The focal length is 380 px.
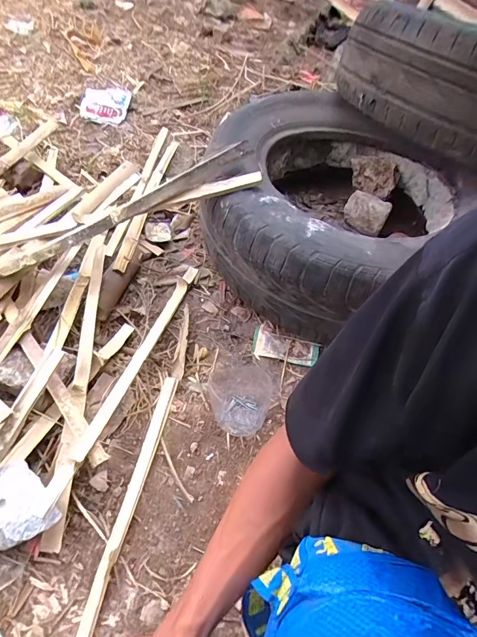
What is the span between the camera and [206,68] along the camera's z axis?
122.6 cm

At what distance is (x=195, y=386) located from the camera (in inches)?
25.83

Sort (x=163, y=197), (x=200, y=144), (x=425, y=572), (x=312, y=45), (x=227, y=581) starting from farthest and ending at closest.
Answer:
1. (x=312, y=45)
2. (x=200, y=144)
3. (x=163, y=197)
4. (x=227, y=581)
5. (x=425, y=572)

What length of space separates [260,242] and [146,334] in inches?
11.30

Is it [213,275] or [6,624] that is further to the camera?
[213,275]

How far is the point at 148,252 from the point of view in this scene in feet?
2.706

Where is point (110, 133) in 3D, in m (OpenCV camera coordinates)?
(-0.343, -0.495, 1.010)

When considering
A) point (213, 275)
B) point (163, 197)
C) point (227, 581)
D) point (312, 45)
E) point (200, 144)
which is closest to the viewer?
point (227, 581)

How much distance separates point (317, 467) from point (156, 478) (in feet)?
1.149

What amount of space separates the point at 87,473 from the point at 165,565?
176mm

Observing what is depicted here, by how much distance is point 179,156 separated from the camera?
103.4cm

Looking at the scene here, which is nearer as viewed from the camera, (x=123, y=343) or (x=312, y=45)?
(x=123, y=343)

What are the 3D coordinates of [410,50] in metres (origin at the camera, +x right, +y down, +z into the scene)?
(0.284, -0.442, 0.622)

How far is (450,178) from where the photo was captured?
2.423ft

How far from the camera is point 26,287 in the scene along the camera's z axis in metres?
0.706

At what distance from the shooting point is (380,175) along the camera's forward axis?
857 millimetres

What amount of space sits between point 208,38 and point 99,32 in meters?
0.374

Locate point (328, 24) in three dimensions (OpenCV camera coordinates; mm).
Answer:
(386, -1263, 1621)

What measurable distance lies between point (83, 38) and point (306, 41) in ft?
2.824

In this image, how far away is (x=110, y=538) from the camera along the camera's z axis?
517 mm

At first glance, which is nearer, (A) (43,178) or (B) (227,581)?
(B) (227,581)

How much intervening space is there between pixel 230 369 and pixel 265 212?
0.914 feet

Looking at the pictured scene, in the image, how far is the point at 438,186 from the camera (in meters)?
0.772
